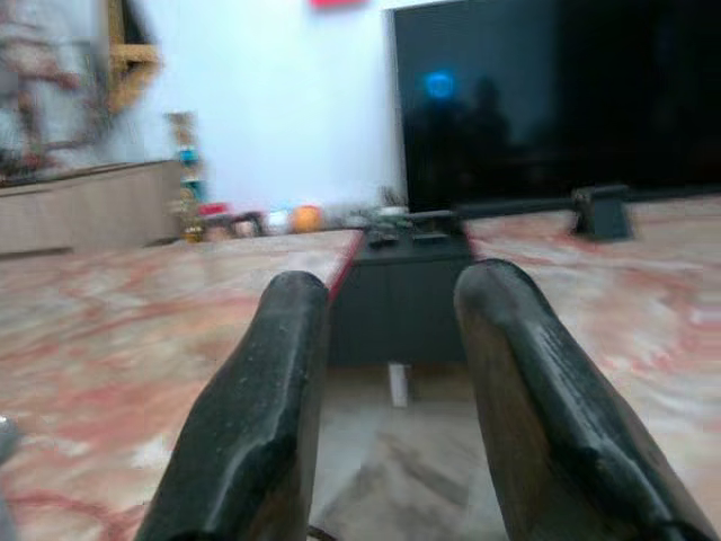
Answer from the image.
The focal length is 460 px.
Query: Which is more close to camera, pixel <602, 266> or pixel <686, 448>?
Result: pixel <686, 448>
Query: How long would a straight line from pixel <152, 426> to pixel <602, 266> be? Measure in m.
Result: 0.544
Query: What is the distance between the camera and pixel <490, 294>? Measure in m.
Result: 0.089
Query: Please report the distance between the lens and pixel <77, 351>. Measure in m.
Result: 0.530
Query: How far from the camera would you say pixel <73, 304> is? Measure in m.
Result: 0.701
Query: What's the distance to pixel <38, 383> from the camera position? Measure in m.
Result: 0.464
